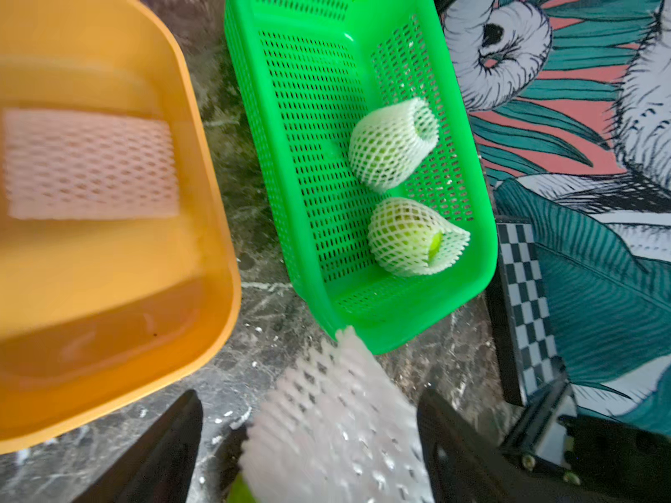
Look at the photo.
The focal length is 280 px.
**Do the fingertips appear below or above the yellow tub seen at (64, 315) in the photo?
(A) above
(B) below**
(B)

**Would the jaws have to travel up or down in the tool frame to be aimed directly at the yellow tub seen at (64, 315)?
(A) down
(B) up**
(A)

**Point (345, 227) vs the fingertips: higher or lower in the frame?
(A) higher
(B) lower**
(A)

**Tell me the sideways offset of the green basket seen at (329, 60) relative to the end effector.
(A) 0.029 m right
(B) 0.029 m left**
(A)

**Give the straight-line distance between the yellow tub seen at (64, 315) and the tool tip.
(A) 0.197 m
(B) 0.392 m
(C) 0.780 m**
(A)

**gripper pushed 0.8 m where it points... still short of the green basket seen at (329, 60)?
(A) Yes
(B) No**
(B)

